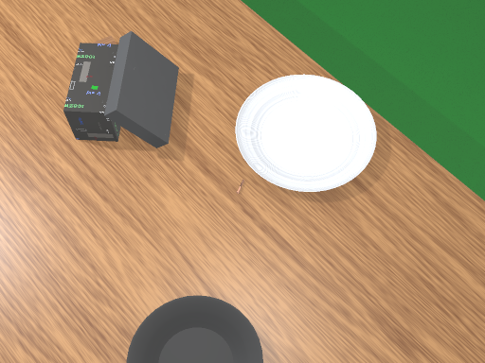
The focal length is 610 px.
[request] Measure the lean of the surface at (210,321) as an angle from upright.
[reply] 63°.
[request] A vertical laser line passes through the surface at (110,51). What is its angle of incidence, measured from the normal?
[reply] 0°.
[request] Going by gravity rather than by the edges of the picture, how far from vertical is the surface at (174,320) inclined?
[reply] 60°.
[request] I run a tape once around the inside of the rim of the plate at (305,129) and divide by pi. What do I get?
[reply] 0.202 meters.
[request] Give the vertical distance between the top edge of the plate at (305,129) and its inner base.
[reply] 0.016 meters.
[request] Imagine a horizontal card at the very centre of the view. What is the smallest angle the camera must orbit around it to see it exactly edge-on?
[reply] 61°.
